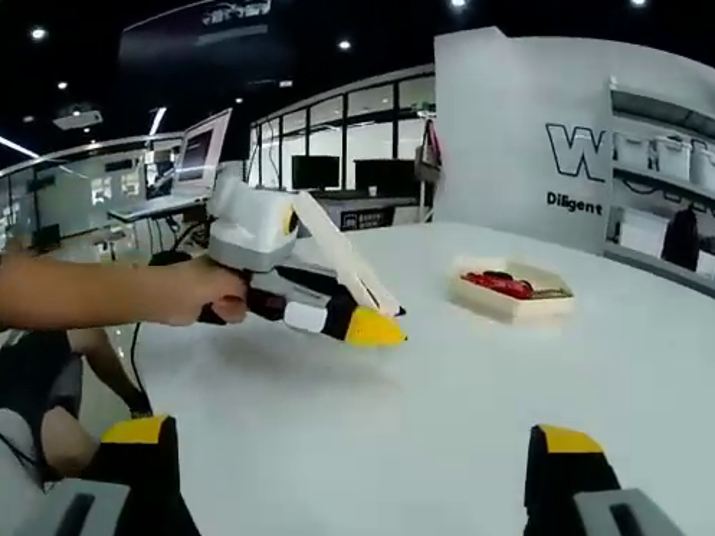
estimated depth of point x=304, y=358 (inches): 10.8
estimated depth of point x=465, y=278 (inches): 17.0
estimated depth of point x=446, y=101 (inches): 102.8
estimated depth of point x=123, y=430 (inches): 2.9
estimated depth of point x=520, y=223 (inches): 96.8
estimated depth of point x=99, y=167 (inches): 134.1
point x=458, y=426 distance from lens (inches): 7.5
